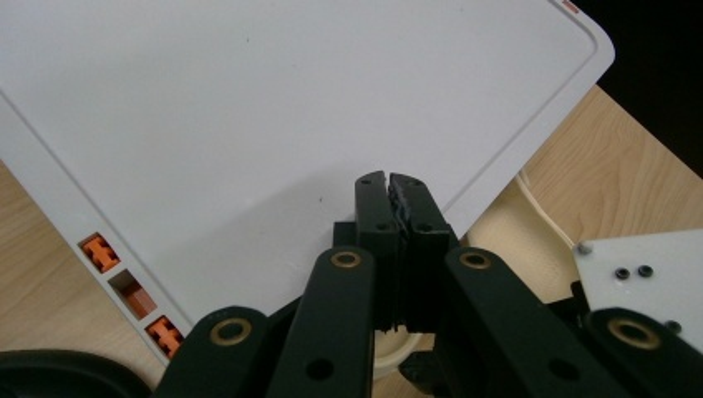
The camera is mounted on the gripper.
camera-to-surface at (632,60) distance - 0.498m
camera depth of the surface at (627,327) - 0.056m
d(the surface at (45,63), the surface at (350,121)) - 0.095m
